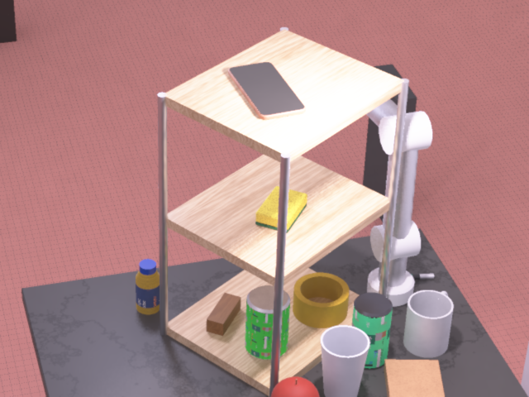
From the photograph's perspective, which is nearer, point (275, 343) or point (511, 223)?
point (275, 343)

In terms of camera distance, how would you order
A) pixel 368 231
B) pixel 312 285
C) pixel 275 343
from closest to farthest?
pixel 275 343, pixel 312 285, pixel 368 231

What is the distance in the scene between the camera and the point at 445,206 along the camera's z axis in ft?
13.432

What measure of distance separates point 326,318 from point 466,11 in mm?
2791

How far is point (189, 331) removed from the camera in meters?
2.504

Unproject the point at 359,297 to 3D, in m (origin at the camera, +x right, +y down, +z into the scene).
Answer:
(0.162, 0.168, 2.431)

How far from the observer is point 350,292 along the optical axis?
2608mm

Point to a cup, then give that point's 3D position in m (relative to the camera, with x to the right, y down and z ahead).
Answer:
[343,360], at (0.128, 0.262, 2.321)

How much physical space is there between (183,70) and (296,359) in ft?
7.722

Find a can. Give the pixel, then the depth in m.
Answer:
(264, 322), 2.396 m

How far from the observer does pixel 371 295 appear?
2435mm

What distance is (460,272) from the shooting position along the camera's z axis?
3842mm

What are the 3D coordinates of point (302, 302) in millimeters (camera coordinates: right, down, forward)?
(67, 181, 2506)

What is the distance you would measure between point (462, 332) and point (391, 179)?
1.102 feet

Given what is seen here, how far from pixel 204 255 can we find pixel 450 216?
72.0 cm

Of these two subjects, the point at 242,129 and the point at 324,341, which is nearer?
the point at 242,129

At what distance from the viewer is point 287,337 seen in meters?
2.446

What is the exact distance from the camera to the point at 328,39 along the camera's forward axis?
4.889 meters

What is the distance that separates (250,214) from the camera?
2.394 m
